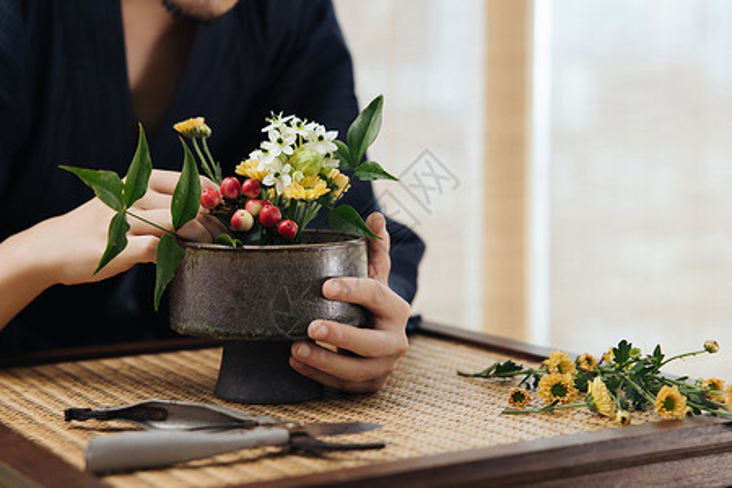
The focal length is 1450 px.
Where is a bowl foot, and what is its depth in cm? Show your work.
Location: (262, 374)
Endpoints: (222, 363), (322, 389)
Size in the image = √((322 − 222)² + (389 − 363)²) = 103 px
Real size ≈ 8.3 cm
Depth = focal length × real size / size in the image = 1450 × 8.3 / 103 = 116.8 cm
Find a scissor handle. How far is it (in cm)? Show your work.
Location: (171, 448)
Endpoints: (87, 456), (288, 435)
Size in the image = √((288 − 87)² + (456 − 435)²) = 202 px
Real size ≈ 13.4 cm
Depth = focal length × real size / size in the image = 1450 × 13.4 / 202 = 96.2 cm
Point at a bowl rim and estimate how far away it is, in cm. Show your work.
Location: (282, 246)
Endpoints: (183, 246), (365, 239)
Size in the image = √((365 − 183)² + (246 − 239)²) = 182 px
Real size ≈ 14.4 cm
Depth = focal length × real size / size in the image = 1450 × 14.4 / 182 = 114.7 cm
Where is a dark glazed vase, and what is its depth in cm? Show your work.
Location: (264, 308)
Endpoints: (184, 334), (365, 246)
Size in the image = √((365 − 184)² + (334 − 246)²) = 201 px
Real size ≈ 15.4 cm
Depth = focal length × real size / size in the image = 1450 × 15.4 / 201 = 111.1 cm
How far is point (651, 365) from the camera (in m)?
1.137
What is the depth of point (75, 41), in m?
1.510
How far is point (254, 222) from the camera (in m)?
1.134
